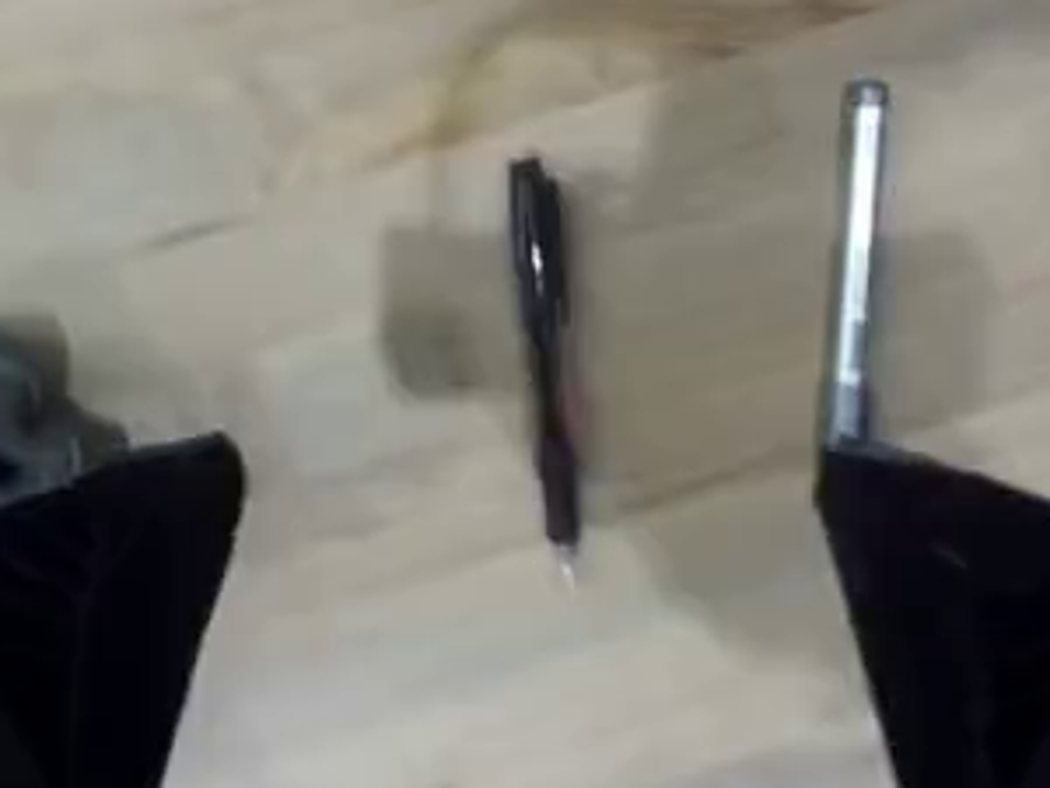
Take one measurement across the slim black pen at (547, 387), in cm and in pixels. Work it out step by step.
True span ~ 13.3 cm
Edges: (532, 155), (558, 550)
Span in pixels = sqrt((558 - 532)**2 + (550 - 155)**2) = 396 px
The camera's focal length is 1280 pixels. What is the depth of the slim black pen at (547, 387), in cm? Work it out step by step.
Distance from the camera = focal length * true span / span in pixels = 1280 * 13.3 / 396 = 43.0 cm
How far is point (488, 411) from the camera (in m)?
0.435
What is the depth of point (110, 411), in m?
0.441
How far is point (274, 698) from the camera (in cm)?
45.3
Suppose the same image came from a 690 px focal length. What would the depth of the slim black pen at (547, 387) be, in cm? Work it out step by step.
Distance from the camera = focal length * true span / span in pixels = 690 * 13.3 / 396 = 23.2 cm
